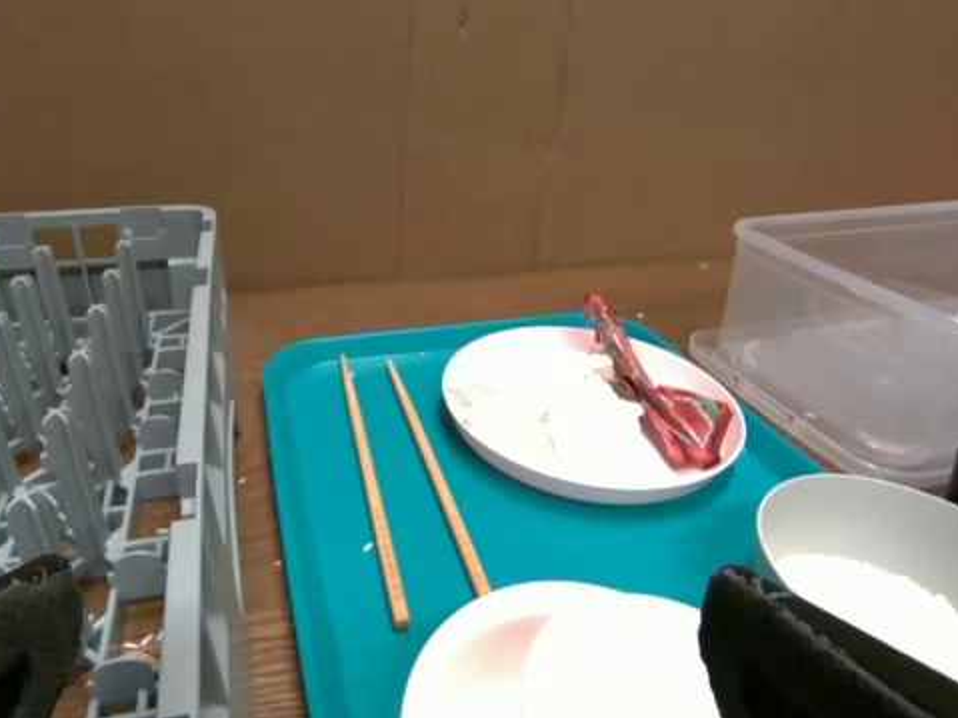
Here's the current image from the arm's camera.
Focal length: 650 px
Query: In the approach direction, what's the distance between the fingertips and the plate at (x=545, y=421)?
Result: About 0.285m
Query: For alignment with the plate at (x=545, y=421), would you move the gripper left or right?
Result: Right
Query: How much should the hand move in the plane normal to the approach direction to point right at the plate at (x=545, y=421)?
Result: 0.096m right; 0.144m down
